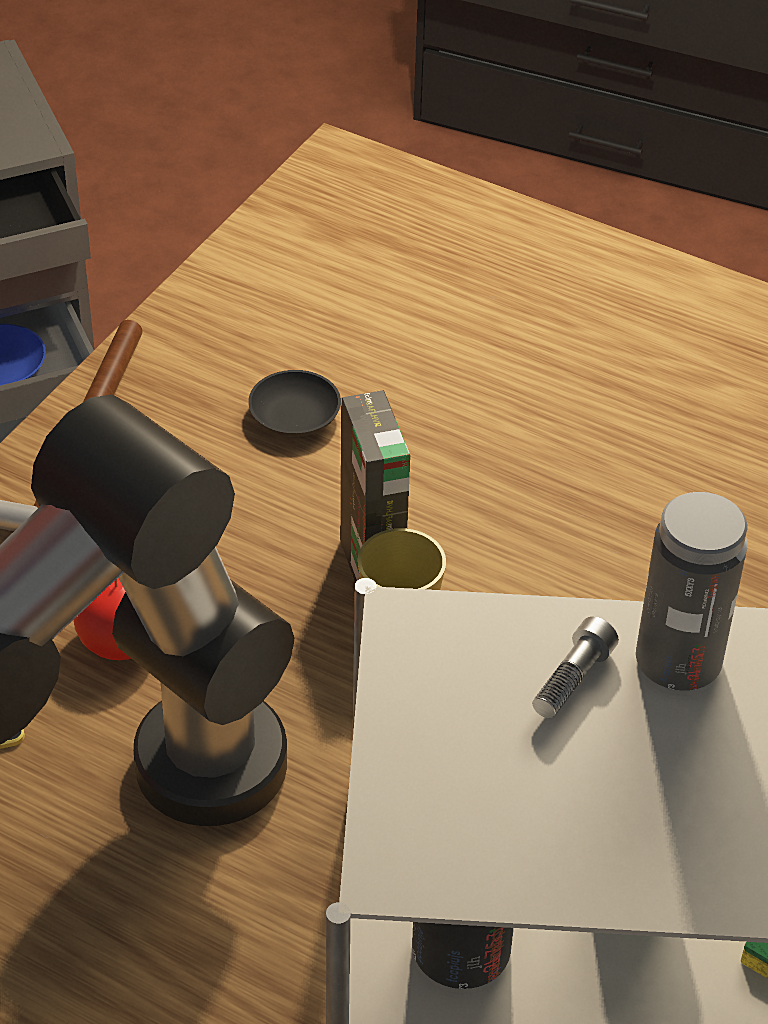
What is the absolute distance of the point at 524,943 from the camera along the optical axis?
170.8 centimetres

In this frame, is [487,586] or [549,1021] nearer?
[549,1021]

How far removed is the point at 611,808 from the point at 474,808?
0.316 ft

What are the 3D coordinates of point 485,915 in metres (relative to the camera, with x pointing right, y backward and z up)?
(0.068, -1.434, -0.271)

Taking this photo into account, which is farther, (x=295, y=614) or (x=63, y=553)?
(x=295, y=614)

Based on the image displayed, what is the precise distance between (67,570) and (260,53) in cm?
252.9

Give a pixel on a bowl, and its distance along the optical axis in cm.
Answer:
(294,402), 214.2 cm

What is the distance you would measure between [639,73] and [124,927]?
6.942 ft

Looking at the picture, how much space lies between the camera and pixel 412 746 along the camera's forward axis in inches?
60.29

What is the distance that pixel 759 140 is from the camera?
11.452 ft

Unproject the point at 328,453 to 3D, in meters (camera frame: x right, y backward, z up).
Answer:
(-0.055, -2.098, 0.058)

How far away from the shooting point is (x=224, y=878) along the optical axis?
1751 millimetres

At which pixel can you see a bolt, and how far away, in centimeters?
(576, 664), 155.6 centimeters

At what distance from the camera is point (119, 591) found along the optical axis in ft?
6.124

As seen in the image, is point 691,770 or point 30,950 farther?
point 30,950

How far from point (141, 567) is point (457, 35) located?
227.3cm

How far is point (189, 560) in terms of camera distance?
60.20 inches

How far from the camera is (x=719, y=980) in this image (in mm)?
1688

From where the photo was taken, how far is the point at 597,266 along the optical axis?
7.566 feet
